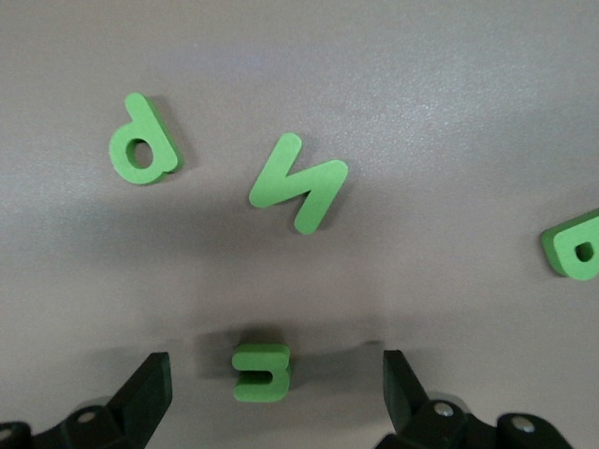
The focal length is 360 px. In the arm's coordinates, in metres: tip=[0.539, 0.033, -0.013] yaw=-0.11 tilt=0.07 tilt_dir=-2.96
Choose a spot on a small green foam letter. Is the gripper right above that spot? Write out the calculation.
Small green foam letter: at (146, 128)
Going straight down, the gripper lands at: (277, 357)
Offset right in the picture ≈ -0.046 m
Offset up in the picture ≈ 0.101 m
Picture right, in the arm's axes = (cos(yaw), sin(yaw)) = (cos(-0.11), sin(-0.11)) = (0.994, -0.110)
Picture up, in the arm's axes = (-sin(yaw), cos(yaw)) = (0.110, 0.994)
Move = offset right × picture right + offset up × picture up = -0.046 × (0.994, -0.110) + 0.101 × (0.110, 0.994) = (-0.035, 0.105) m
New position = tip + move = (0.539, 0.033) + (-0.035, 0.105) = (0.504, 0.138) m
Length of the move = √((-0.035)² + 0.105²) = 0.111 m
Lined up (within 0.02 m)? 0.111 ≥ 0.02, so no
